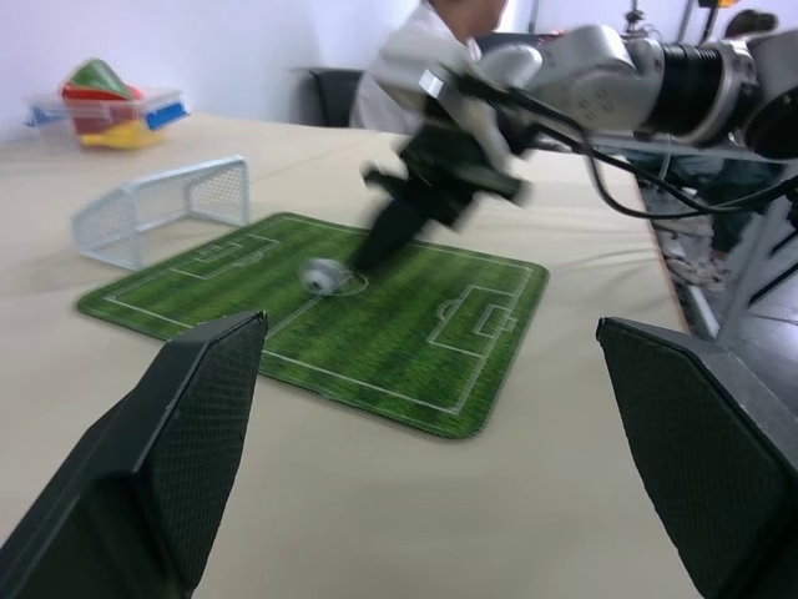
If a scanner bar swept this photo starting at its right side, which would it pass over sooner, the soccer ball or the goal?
The soccer ball.

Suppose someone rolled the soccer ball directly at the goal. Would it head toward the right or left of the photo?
Left.

